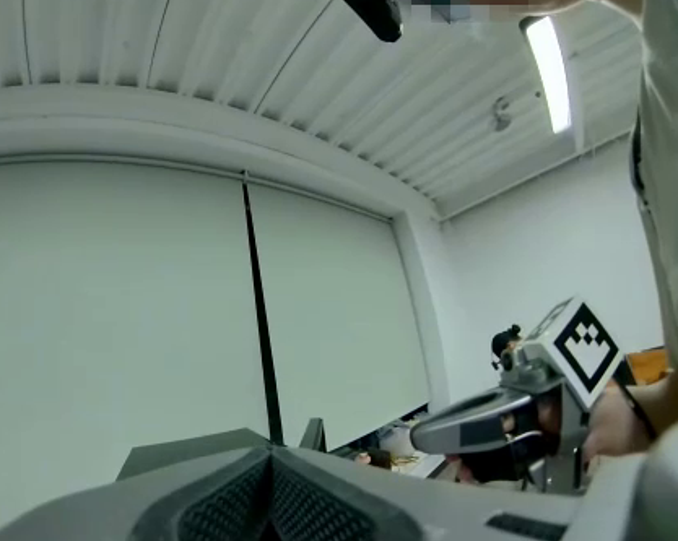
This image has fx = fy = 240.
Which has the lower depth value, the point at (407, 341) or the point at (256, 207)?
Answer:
point at (256, 207)
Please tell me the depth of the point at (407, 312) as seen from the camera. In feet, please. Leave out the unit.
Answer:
8.5
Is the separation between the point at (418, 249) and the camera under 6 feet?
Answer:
No
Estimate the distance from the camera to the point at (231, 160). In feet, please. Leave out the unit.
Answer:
5.3
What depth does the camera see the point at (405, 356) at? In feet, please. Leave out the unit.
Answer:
7.6
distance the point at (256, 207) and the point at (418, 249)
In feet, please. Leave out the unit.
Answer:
6.0
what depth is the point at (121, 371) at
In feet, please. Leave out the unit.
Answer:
2.5
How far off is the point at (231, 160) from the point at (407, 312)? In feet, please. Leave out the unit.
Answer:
7.0
